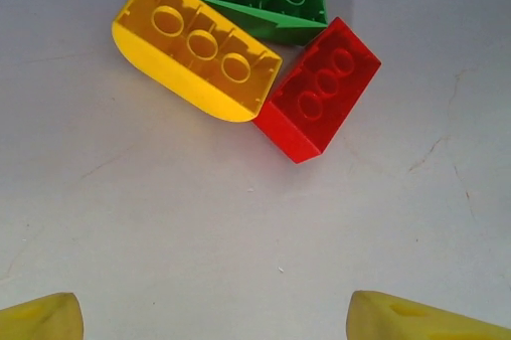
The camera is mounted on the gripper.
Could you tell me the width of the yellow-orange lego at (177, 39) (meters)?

0.036 m

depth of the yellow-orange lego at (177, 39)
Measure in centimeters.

Its depth is about 15.0 cm.

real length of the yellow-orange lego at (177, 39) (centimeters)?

I make the yellow-orange lego at (177, 39) about 6.3 cm.

